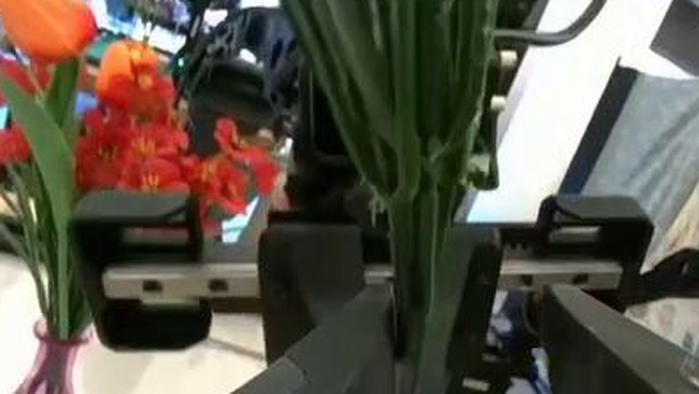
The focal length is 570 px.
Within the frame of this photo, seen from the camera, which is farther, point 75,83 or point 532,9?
point 75,83

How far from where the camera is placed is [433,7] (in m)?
0.087

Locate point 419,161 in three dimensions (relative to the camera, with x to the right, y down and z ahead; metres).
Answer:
(0.012, -0.006, 0.098)

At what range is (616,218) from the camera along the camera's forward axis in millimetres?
192

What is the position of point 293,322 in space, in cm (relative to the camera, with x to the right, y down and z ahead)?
(-1.6, 3.9, 17.8)

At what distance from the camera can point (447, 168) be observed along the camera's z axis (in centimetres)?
9.8

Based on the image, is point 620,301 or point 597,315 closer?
point 597,315

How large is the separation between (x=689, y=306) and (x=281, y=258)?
252.4 cm

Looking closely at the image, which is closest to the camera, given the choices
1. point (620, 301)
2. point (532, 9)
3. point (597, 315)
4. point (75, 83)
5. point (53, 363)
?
point (597, 315)

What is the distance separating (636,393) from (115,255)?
0.172 m

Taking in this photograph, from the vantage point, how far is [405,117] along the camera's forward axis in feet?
0.310

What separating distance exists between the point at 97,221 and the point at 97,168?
6.67 inches

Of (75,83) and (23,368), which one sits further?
(23,368)

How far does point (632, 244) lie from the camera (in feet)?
0.644

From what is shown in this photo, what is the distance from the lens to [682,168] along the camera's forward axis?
2418 millimetres

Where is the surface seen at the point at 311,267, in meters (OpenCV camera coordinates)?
(-0.011, 0.021, 0.175)

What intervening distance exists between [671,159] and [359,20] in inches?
111.58

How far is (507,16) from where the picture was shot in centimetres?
22.6

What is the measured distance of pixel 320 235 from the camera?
17.7 cm

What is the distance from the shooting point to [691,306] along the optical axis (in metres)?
2.198

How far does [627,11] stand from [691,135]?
4.847 ft

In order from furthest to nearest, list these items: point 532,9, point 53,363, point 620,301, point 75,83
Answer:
point 53,363, point 75,83, point 532,9, point 620,301

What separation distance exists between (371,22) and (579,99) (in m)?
3.925
